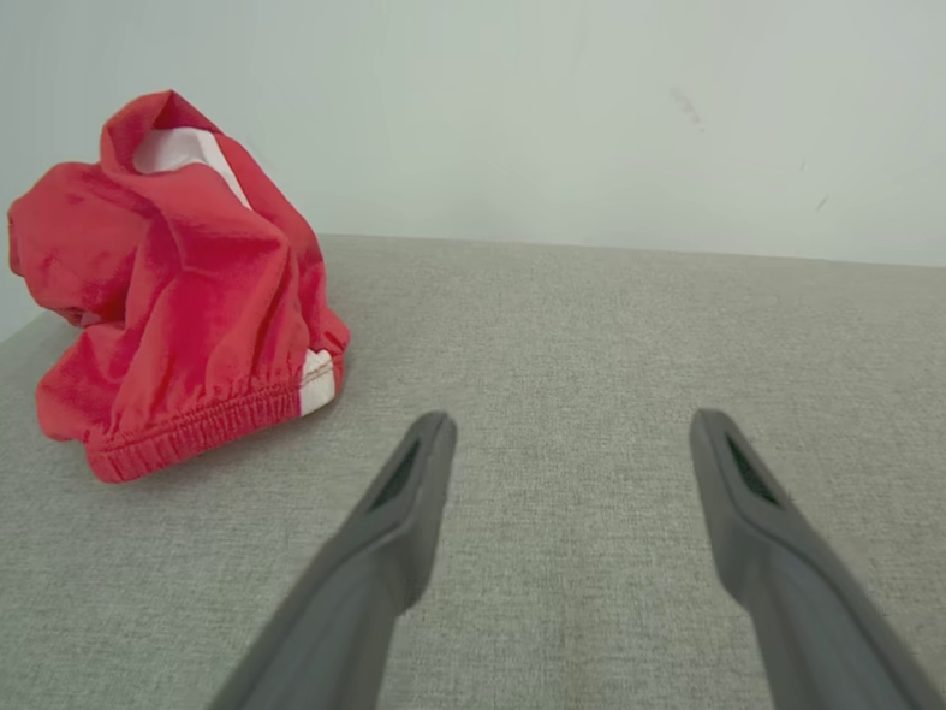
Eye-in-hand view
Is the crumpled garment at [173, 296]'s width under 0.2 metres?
yes
